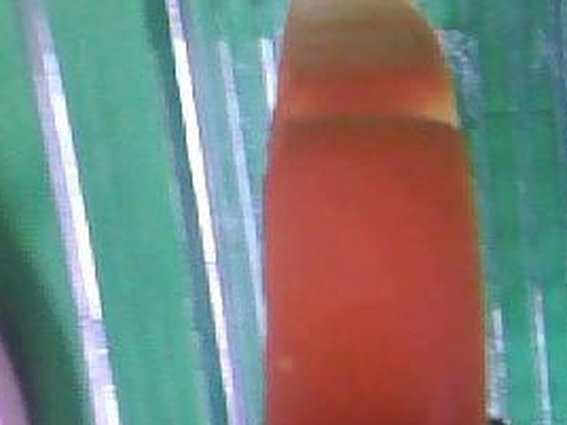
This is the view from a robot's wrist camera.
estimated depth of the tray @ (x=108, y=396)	0.262 m
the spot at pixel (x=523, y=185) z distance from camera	0.263 m
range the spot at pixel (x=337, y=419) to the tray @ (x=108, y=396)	0.192 m
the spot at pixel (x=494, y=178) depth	0.265 m
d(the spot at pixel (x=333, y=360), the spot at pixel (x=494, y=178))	0.194 m
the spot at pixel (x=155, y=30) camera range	0.283 m
